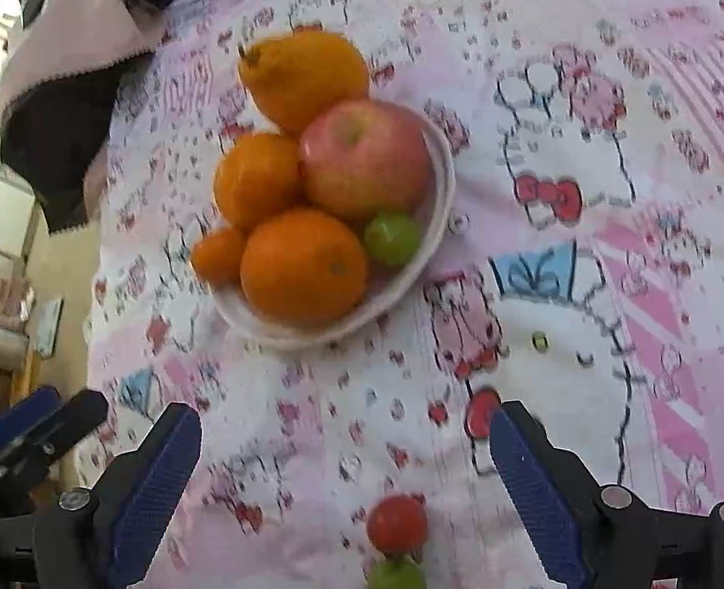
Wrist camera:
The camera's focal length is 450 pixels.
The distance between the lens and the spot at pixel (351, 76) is 0.278 metres.
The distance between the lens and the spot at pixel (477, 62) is 0.302 metres.
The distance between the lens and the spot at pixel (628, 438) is 0.174 metres.
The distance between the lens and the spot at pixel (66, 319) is 1.504 metres.
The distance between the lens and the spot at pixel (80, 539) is 0.059 metres.
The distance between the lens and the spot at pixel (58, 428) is 0.148 metres.
